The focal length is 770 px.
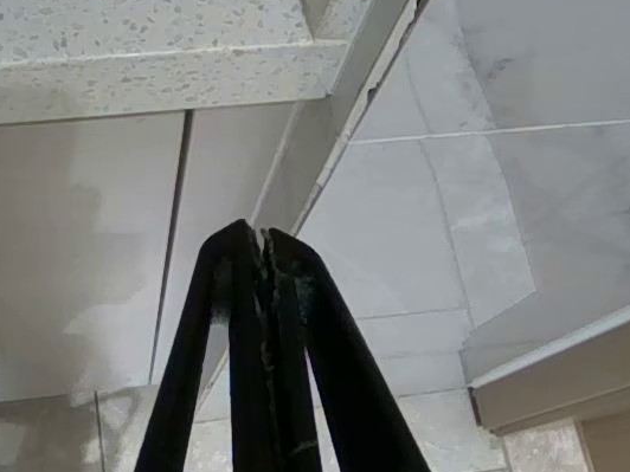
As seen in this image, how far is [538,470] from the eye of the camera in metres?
1.077

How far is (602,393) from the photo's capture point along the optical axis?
87.0cm

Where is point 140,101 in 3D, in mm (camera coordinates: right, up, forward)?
(-71, 54, 306)

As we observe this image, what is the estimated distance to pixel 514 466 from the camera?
3.517 ft

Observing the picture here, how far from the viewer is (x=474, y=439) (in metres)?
1.069

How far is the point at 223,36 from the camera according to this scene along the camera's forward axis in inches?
11.28

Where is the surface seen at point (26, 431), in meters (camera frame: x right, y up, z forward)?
(-0.404, -0.274, 1.015)

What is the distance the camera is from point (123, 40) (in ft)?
0.907

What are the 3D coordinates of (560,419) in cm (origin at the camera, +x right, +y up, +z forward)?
(28.7, -22.0, 96.2)

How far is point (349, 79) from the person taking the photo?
31.9 centimetres

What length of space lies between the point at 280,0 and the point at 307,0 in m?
0.011

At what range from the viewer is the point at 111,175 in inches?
16.30

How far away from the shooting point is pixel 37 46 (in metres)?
0.269
